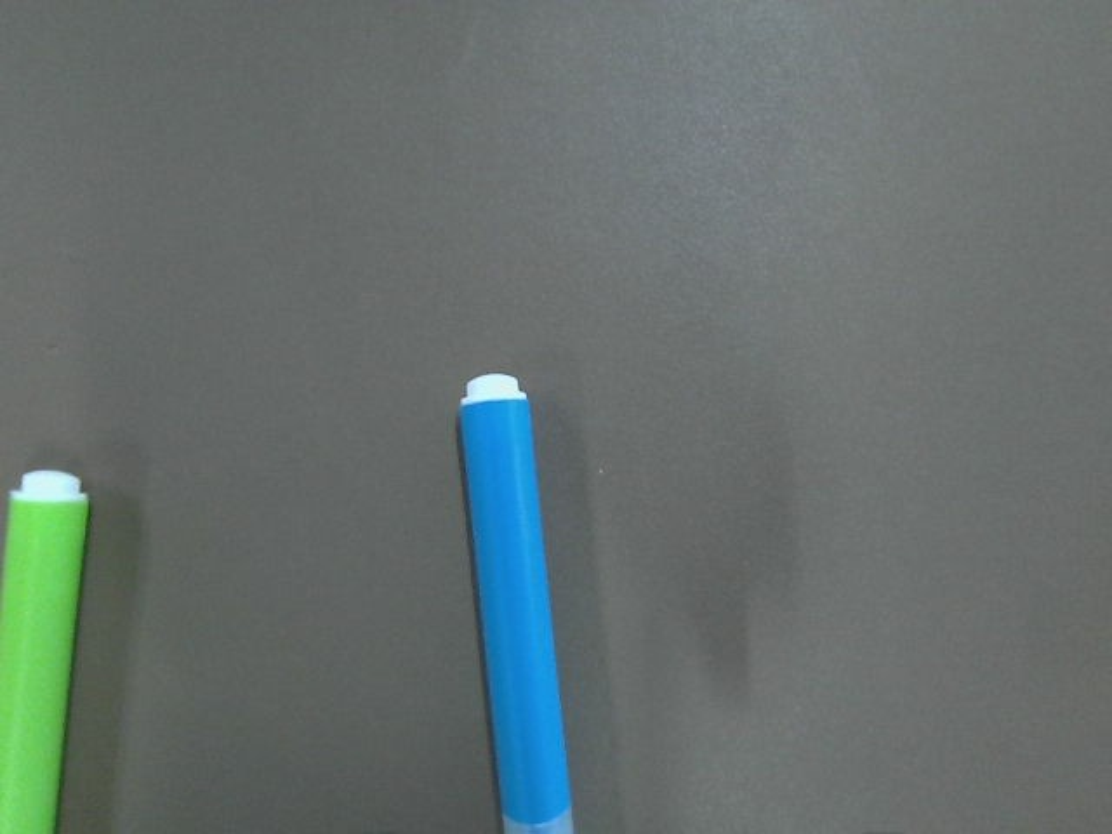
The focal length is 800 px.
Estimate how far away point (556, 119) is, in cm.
19.1
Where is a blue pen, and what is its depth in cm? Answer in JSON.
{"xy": [496, 424], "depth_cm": 17.5}
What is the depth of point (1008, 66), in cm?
19.3
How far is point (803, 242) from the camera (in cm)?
19.0
